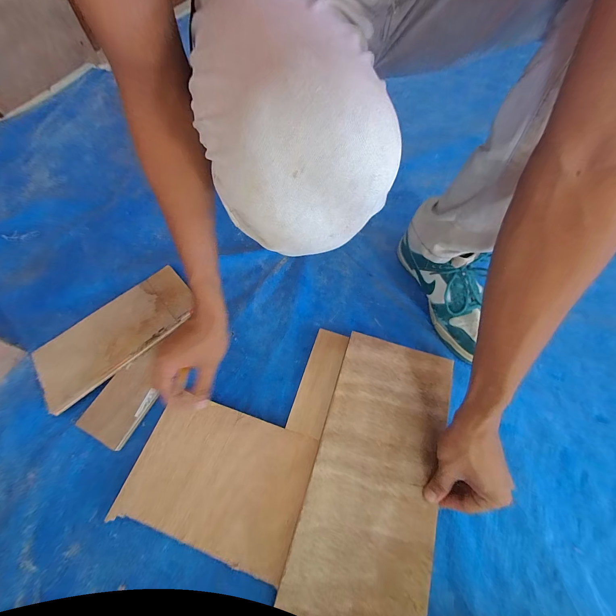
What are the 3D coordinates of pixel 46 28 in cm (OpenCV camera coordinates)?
(-79.6, -84.9, 86.6)

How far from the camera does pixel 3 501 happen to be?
39.1 centimetres

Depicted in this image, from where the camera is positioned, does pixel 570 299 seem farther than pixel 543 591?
No

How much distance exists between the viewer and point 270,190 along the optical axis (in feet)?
0.569

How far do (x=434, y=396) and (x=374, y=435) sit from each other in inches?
4.19

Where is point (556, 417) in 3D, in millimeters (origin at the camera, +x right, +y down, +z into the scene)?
(377, 166, 432)

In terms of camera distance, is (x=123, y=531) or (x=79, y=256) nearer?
(x=123, y=531)

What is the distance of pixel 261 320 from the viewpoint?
0.518m

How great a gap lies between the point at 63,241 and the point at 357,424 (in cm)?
70.0

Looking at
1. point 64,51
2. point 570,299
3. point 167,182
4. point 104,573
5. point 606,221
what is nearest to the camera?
point 606,221

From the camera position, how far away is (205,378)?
1.234 feet

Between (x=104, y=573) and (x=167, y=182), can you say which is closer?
(x=167, y=182)

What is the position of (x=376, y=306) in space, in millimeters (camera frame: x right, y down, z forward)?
(129, -3, 533)

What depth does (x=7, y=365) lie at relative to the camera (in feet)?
1.552

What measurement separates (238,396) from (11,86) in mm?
1157

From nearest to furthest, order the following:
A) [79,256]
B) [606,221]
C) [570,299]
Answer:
1. [606,221]
2. [570,299]
3. [79,256]

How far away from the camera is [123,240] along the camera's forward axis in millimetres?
603

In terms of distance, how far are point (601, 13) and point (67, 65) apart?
138.9 centimetres

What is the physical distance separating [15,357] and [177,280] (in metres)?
0.290

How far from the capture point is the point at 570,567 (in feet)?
1.189

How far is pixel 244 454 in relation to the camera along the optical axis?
1.318 ft

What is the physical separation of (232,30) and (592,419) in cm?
65.0

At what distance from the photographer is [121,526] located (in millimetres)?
382
